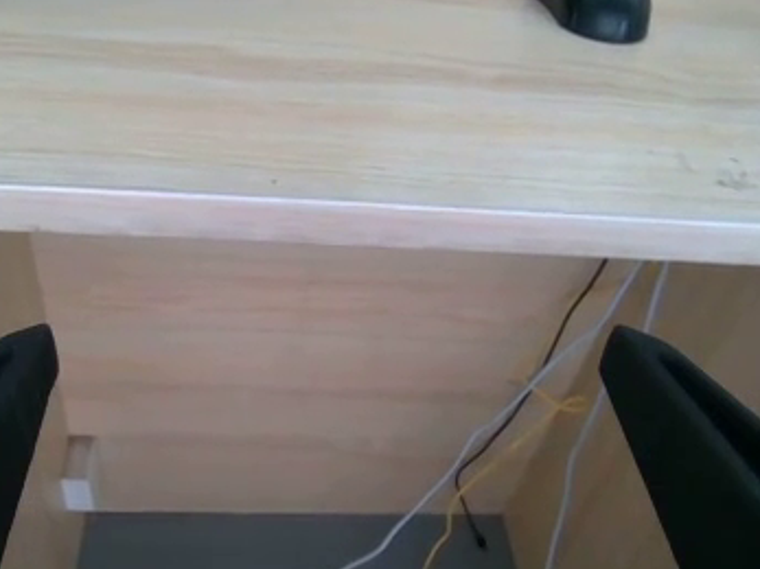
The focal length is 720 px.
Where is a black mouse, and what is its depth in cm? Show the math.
Position in the image: (596, 1)
Edge pixels: (546, 6), (649, 6)
Size in the image = 649 - 546 = 103 px
Actual size ≈ 5.4 cm
Depth = focal length · actual size / size in the image = 720 · 5.4 / 103 = 37.7 cm
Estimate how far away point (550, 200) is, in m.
0.270
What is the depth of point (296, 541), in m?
1.218
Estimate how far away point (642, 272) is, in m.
0.842
